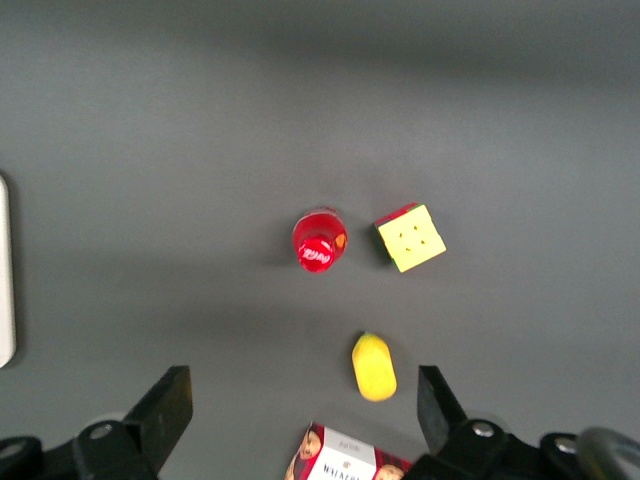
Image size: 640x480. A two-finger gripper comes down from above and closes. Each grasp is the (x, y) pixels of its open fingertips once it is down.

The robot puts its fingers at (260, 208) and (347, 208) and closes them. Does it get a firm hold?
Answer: No

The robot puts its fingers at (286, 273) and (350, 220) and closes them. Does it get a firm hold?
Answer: Yes

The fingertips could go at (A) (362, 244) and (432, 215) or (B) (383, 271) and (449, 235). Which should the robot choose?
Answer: B

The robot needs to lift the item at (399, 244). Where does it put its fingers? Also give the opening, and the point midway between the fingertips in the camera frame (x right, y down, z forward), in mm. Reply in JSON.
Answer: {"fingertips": [[376, 250], [435, 219]], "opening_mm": 77, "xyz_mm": [94, -6, 446]}

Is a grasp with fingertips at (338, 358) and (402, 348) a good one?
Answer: Yes

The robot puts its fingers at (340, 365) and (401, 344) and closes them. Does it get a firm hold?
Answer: Yes

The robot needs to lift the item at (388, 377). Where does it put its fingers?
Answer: [[346, 368], [398, 357]]

